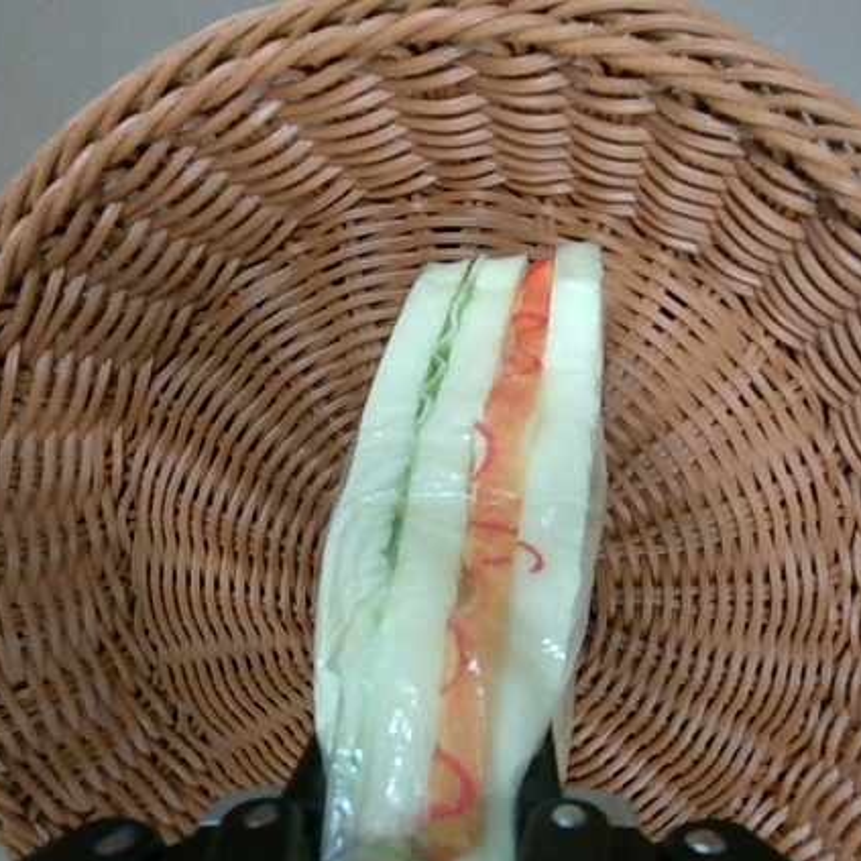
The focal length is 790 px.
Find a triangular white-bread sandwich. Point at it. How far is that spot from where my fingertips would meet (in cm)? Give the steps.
Where the fingertips would meet: pixel (439, 752), depth ≈ 16.3 cm
Triangular white-bread sandwich: pixel (458, 558), depth ≈ 15.2 cm
Ahead = object depth - fingertip depth = 15.2 - 16.3 = -1.1 cm
Right of the fingertips ≈ 0.5 cm
Down from the fingertips ≈ -4.1 cm
Distance = √(ahead² + right² + down²) = √((-1.1)² + 0.5² + (-4.1)²) = 4.3 cm
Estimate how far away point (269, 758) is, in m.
0.255
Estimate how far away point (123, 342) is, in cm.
22.0
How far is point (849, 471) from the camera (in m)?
0.218
